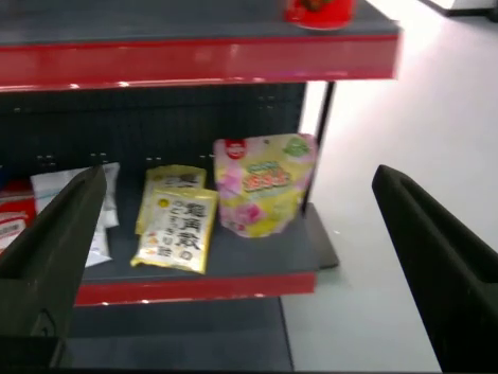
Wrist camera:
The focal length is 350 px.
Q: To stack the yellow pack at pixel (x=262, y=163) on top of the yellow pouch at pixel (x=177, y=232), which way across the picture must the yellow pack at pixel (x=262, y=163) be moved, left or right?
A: Left
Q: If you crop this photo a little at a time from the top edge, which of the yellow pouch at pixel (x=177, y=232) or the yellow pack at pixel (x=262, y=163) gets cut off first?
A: The yellow pack
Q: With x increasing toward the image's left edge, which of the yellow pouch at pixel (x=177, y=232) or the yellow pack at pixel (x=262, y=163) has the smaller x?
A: The yellow pack
